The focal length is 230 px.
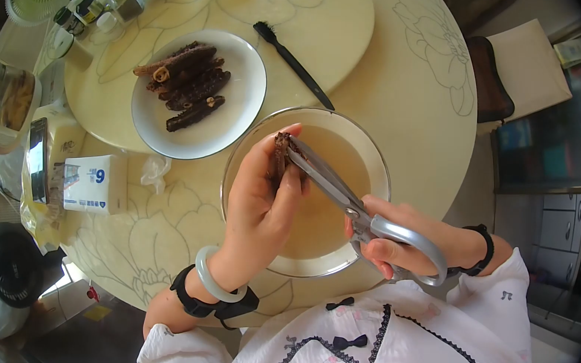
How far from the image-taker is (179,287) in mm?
217

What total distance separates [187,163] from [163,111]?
0.292ft

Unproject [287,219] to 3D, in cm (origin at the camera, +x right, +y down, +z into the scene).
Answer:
(-0.3, 3.1, 18.2)

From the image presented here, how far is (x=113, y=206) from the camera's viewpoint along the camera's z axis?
0.894 ft

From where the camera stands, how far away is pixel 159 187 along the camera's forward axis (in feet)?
1.003

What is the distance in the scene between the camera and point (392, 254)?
0.554ft

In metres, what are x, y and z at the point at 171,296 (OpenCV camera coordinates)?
(-0.143, 0.141, 0.225)

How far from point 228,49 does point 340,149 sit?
0.209 m

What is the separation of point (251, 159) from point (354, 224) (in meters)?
0.111

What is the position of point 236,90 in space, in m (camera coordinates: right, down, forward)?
(-0.072, -0.124, 0.285)

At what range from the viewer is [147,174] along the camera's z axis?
0.303 m

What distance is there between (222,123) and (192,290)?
0.687 feet

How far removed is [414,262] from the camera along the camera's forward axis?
0.167 meters

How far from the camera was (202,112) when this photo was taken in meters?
0.264

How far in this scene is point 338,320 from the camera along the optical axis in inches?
9.72

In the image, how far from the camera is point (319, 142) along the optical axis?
0.299 m
